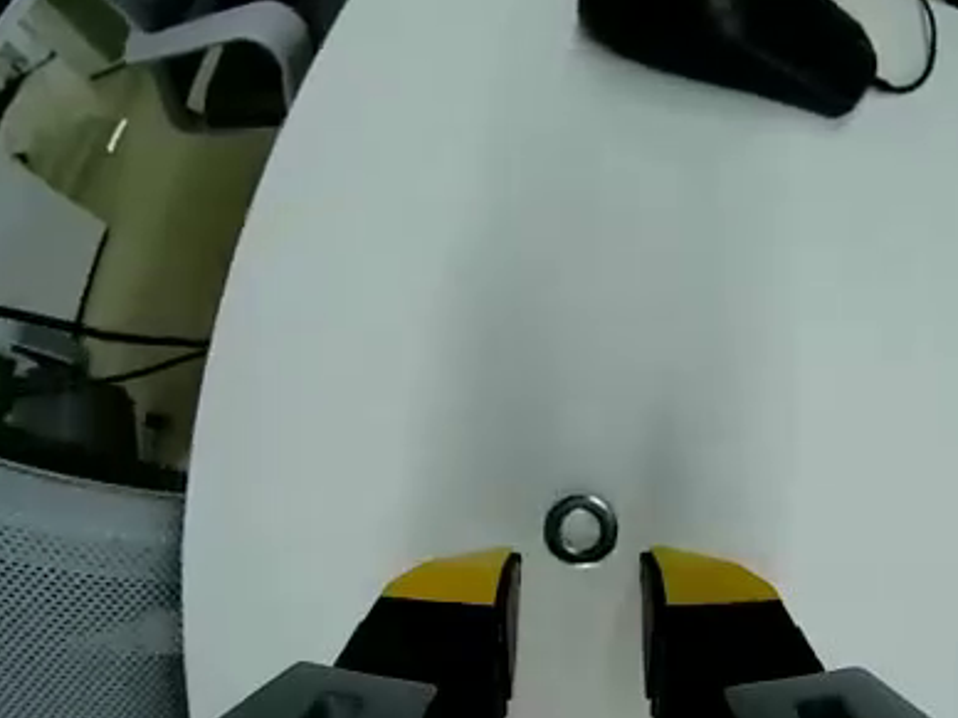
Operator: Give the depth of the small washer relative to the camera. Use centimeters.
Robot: 13.3
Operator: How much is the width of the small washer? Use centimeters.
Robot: 1.9
